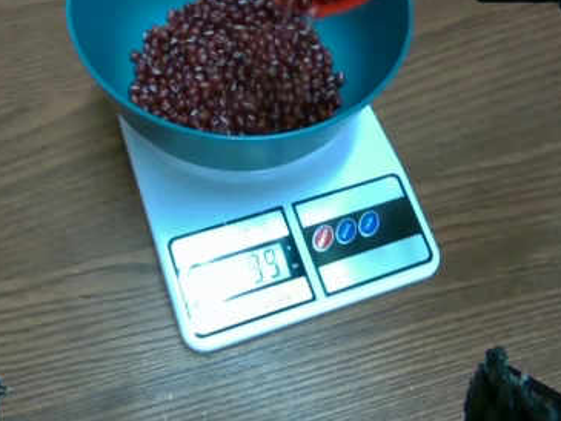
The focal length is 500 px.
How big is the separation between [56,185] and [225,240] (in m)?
0.114

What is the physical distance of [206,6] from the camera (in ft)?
1.007

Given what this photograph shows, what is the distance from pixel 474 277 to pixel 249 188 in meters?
0.143

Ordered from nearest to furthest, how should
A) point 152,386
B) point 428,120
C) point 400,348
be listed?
point 152,386 < point 400,348 < point 428,120

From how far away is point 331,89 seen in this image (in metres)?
0.289

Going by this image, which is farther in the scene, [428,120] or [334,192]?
[428,120]

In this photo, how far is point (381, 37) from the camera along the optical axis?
26.8 cm

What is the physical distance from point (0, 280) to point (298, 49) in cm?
21.8

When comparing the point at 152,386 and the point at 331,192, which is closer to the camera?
the point at 152,386

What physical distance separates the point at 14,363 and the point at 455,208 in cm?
27.2

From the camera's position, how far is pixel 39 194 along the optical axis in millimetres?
292

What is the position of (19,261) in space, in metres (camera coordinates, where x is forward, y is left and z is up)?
(0.274, 0.150, -0.030)

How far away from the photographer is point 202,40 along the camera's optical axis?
294mm

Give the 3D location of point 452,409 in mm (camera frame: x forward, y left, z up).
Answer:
(272, -91, -106)

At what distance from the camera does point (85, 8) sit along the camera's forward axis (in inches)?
9.33

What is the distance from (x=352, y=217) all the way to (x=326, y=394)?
3.83 inches

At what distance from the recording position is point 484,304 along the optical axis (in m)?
0.298

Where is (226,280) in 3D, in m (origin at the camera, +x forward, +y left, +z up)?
(0.267, 0.029, -0.037)

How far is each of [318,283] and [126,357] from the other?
0.111 meters

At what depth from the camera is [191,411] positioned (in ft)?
0.834

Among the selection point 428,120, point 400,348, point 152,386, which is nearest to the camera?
point 152,386

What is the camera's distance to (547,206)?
0.332 meters
